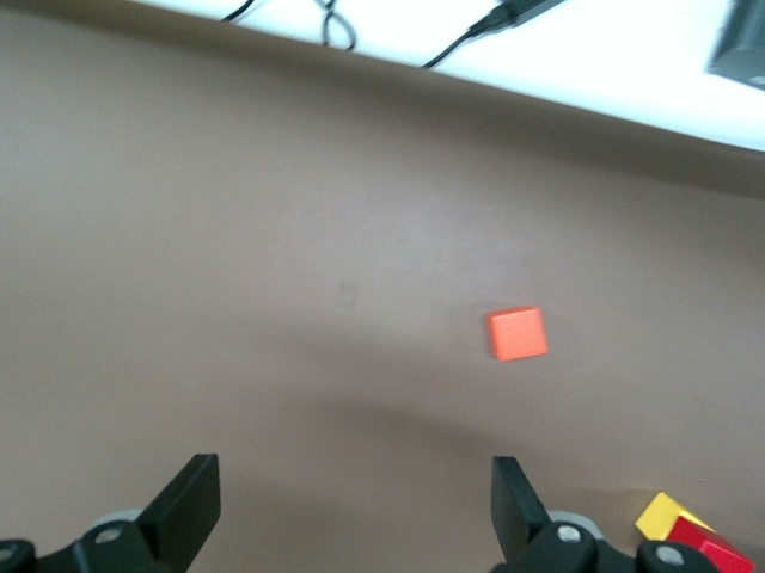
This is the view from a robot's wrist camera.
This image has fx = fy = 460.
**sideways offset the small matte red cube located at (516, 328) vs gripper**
145 millimetres right to line up with the small matte red cube located at (516, 328).

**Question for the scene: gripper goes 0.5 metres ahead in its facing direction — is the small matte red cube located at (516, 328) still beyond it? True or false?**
False

